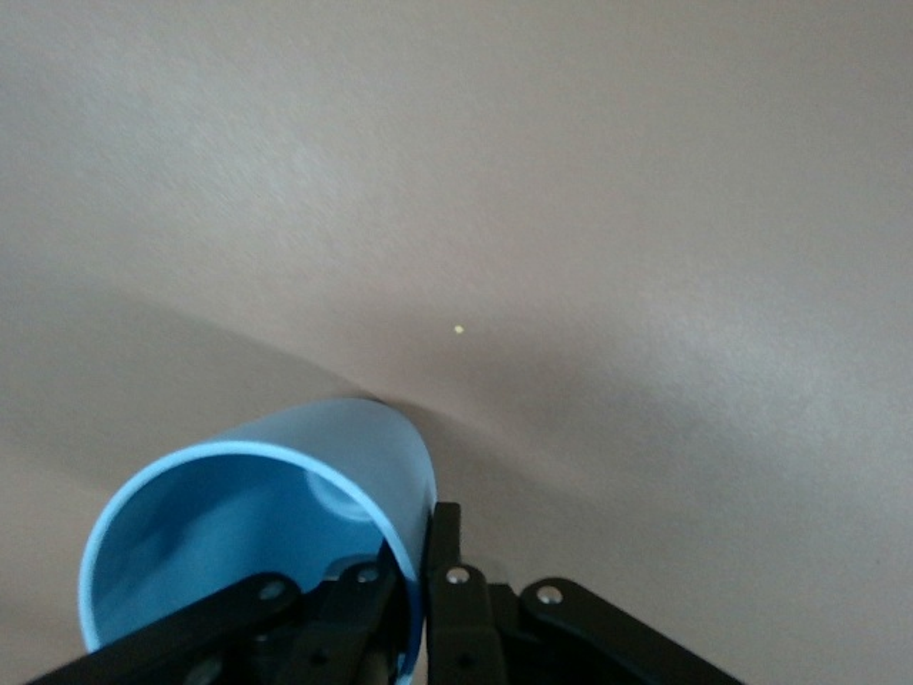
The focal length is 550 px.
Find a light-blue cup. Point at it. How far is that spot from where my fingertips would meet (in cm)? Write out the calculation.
Where the fingertips would meet: pixel (426, 557), depth ≈ 16.4 cm
Light-blue cup: pixel (300, 491), depth ≈ 20.6 cm
Ahead = object depth − fingertip depth = 20.6 − 16.4 = 4.2 cm
Right of the fingertips ≈ -5.0 cm
Down from the fingertips ≈ -0.9 cm
Straight-line distance = √(ahead² + right² + down²) = √(4.2² + (-5.0)² + (-0.9)²) = 6.6 cm
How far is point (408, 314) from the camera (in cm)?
22.6
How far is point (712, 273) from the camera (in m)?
0.23
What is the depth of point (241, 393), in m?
0.23
